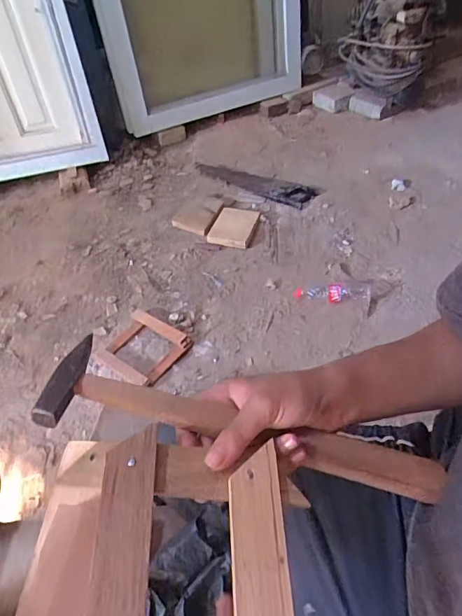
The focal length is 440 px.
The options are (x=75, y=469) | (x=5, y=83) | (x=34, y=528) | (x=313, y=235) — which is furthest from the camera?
(x=5, y=83)

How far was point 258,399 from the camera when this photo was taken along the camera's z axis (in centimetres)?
33.9

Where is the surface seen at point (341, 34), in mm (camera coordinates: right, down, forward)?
(464, -1151, 1866)

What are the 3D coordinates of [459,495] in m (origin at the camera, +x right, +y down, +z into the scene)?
(0.166, 0.136, 0.322)

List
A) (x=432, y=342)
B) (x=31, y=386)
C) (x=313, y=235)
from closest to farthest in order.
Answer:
(x=432, y=342), (x=31, y=386), (x=313, y=235)

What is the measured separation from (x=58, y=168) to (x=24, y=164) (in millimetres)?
149

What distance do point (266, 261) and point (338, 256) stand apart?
0.801 feet

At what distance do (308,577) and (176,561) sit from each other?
0.147 meters

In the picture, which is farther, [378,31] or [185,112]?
[185,112]

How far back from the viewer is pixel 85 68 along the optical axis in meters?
2.013

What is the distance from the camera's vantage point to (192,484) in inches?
12.55

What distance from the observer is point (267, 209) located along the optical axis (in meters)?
1.691

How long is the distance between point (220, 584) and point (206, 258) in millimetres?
1199

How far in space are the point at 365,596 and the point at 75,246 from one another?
157.9 centimetres

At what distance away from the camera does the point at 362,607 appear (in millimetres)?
420

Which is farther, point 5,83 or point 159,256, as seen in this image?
point 5,83

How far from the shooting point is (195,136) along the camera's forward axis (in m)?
2.064

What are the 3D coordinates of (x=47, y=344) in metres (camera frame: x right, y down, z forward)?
(-0.577, 0.114, 1.397)

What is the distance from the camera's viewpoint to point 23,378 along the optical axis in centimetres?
132.1

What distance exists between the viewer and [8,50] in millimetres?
1877

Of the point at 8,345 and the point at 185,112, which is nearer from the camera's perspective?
the point at 8,345

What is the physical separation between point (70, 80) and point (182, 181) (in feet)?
2.365

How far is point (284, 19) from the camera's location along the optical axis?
1613 mm
